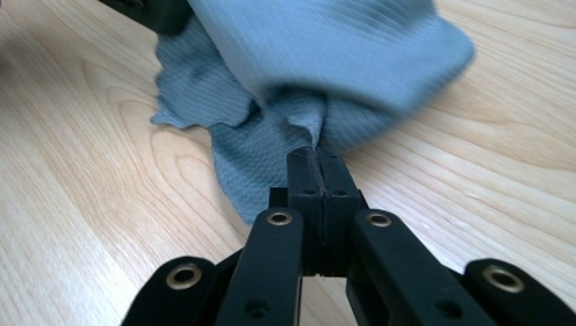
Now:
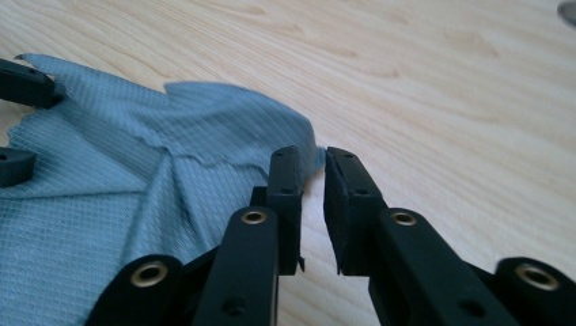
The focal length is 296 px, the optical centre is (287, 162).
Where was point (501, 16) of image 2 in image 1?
out of view
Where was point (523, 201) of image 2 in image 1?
out of view
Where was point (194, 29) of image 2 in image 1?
out of view
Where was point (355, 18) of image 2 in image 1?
out of view
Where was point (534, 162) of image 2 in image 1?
out of view
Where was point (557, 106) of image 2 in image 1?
out of view
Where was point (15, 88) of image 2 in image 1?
moved
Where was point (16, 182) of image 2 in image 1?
moved
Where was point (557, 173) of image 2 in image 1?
out of view
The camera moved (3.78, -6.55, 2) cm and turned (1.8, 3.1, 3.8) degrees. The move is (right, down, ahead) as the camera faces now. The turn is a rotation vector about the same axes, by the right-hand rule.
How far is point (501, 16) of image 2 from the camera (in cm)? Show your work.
Match in image 1: out of view, so can't triangulate
Depth by eye ≈ 23.1 cm
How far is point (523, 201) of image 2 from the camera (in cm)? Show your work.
Match in image 1: out of view, so can't triangulate
Depth by eye ≈ 14.8 cm
